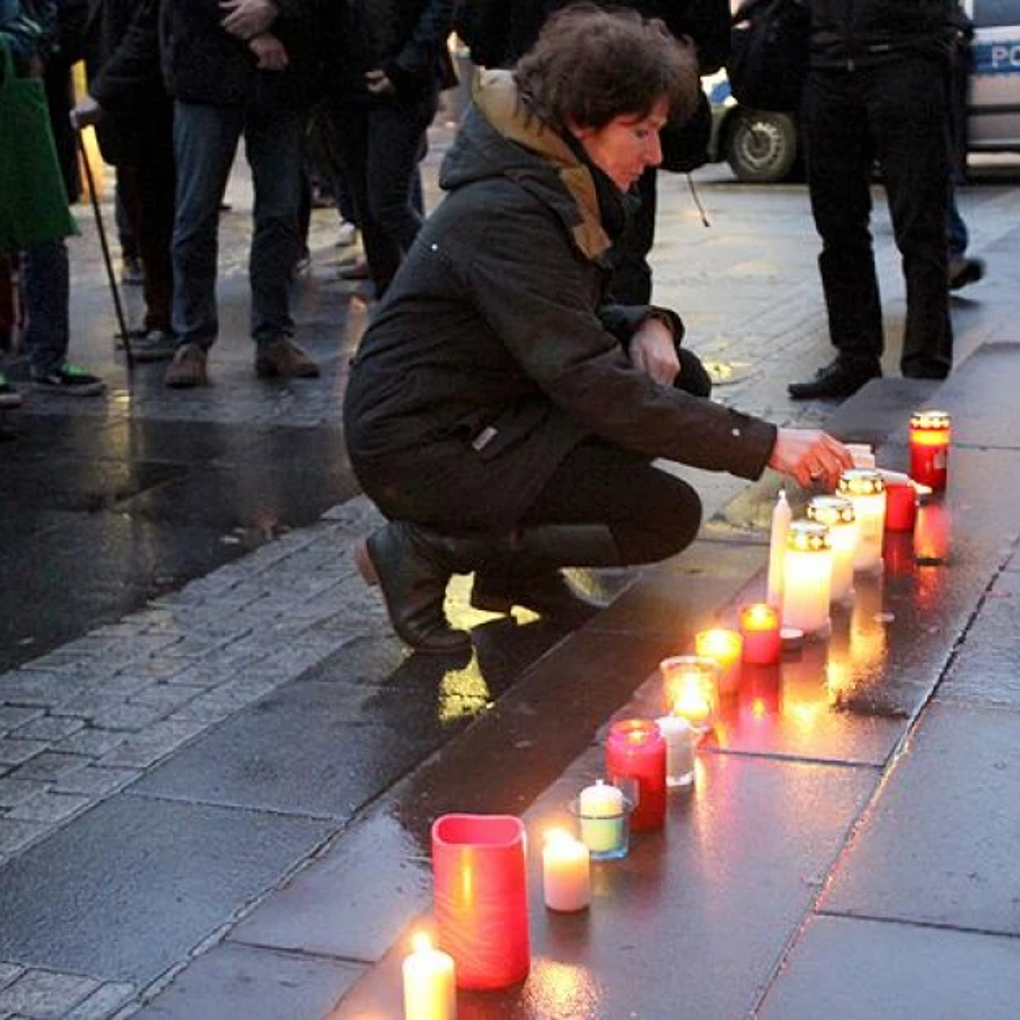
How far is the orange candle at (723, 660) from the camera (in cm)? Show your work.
Opposite edges: (722, 626), (722, 692)
Real size ≈ 13.1 cm
Size in the image = 692 - 626 = 66 px
Focal length ≈ 2200 px
Distance = focal length × real size / size in the image = 2200 × 13.1 / 66 = 436.7 cm
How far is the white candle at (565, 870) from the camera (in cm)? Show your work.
Opposite edges: (564, 828), (569, 914)
Real size ≈ 13.1 cm
Size in the image = √((569 - 564)² + (914 - 828)²) = 86 px
Distance = focal length × real size / size in the image = 2200 × 13.1 / 86 = 335.1 cm
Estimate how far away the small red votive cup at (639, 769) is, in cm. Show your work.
Opposite edges: (635, 718), (637, 832)
Real size ≈ 19.1 cm
Size in the image = √((637 - 635)² + (832 - 718)²) = 114 px
Distance = focal length × real size / size in the image = 2200 × 19.1 / 114 = 368.6 cm
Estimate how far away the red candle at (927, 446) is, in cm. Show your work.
Opposite edges: (934, 410), (934, 494)
Real size ≈ 22.6 cm
Size in the image = 494 - 410 = 84 px
Distance = focal length × real size / size in the image = 2200 × 22.6 / 84 = 591.9 cm
